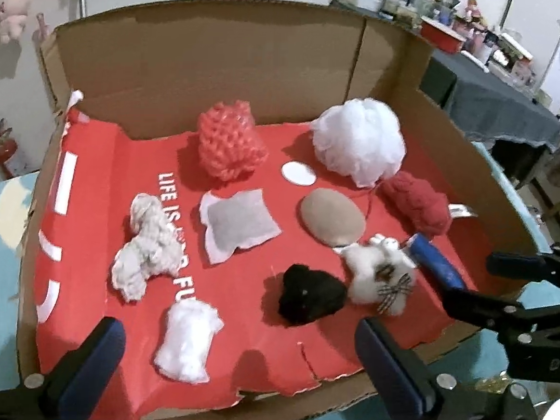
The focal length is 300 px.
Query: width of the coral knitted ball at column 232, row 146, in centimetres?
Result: I'd say 4.9 cm.
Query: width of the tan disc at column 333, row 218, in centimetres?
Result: I'd say 5.3 cm.
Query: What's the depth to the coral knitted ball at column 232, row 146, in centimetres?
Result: Around 21.0 cm.
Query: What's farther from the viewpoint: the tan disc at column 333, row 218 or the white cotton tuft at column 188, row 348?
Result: That's the tan disc.
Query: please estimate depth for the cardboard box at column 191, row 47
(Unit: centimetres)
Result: Around 21.2 cm.
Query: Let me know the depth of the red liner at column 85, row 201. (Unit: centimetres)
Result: 19.3 cm from the camera.
